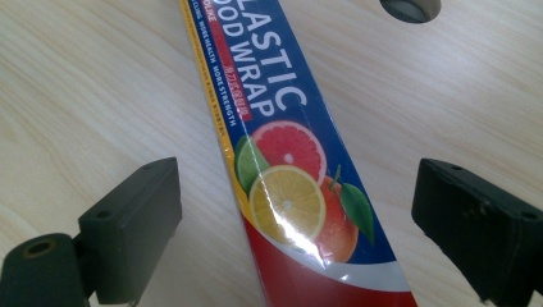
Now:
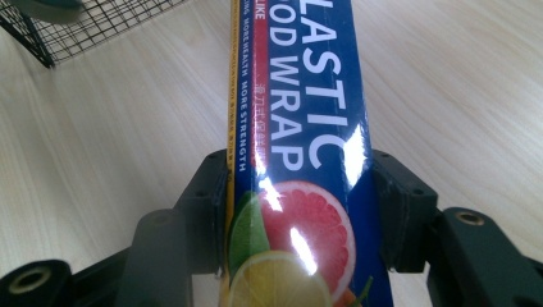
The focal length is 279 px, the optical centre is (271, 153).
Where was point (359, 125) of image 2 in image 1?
moved
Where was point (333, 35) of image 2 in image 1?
moved
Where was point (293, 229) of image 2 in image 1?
moved
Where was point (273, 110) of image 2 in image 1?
moved
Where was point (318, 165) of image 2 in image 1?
moved
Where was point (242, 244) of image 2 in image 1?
on the gripper
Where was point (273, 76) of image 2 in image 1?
moved
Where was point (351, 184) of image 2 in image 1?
moved
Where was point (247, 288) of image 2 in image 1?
moved
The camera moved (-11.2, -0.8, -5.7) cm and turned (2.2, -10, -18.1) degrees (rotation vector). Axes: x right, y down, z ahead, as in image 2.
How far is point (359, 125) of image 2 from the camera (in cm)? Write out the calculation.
Match in image 1: it moved, so can't triangulate
Depth ≈ 7.9 cm
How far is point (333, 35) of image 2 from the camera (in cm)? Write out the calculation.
Match in image 1: it moved, so can't triangulate
Depth ≈ 8.8 cm
